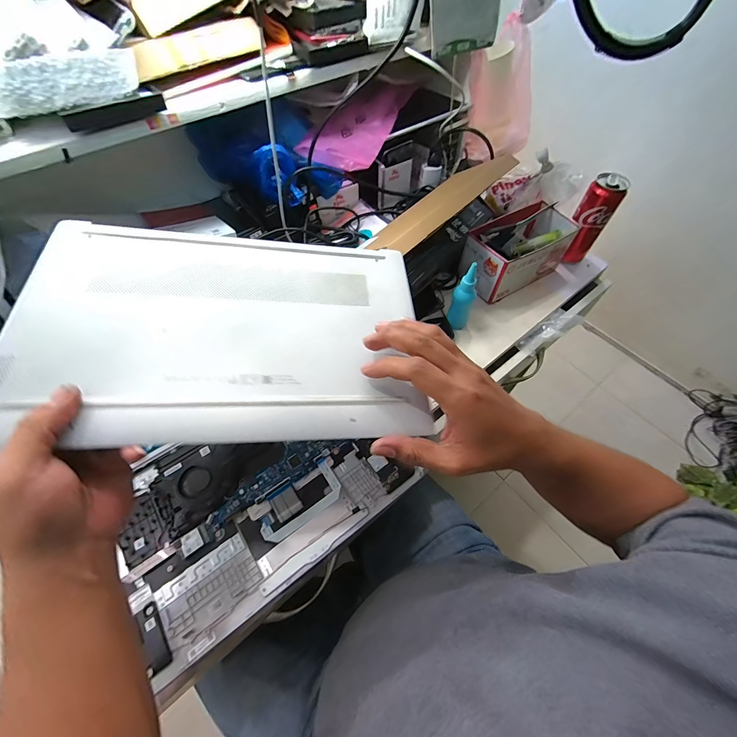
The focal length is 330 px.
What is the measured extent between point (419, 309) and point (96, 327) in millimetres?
446

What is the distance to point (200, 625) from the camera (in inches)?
13.29

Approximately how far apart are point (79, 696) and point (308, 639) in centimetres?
35.8

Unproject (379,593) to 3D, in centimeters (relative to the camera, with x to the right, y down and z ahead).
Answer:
(1.3, 27.2, 39.4)

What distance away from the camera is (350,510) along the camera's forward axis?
0.394 meters

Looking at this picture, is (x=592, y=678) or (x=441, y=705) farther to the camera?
(x=441, y=705)

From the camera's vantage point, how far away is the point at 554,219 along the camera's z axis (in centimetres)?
59.3

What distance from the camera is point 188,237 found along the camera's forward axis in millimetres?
346

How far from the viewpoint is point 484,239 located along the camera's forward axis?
53.6 cm

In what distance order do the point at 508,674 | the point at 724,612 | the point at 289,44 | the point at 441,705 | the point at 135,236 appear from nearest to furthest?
the point at 724,612
the point at 508,674
the point at 441,705
the point at 135,236
the point at 289,44

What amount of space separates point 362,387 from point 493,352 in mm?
328

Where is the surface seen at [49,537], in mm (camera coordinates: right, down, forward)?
(-211, 112, 216)

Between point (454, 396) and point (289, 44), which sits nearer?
point (454, 396)

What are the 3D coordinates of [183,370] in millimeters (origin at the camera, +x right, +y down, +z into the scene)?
(-152, 2, 269)

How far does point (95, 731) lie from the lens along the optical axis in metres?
0.212

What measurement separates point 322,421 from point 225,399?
0.080m

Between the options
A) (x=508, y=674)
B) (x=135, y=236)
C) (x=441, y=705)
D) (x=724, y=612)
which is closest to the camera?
(x=724, y=612)

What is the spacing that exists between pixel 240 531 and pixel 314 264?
32.0 centimetres

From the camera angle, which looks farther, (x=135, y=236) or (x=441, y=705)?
(x=135, y=236)

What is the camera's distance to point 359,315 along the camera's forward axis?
0.334m

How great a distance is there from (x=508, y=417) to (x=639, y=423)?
1.386 metres

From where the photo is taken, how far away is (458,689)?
239 mm

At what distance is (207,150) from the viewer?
1.803 feet
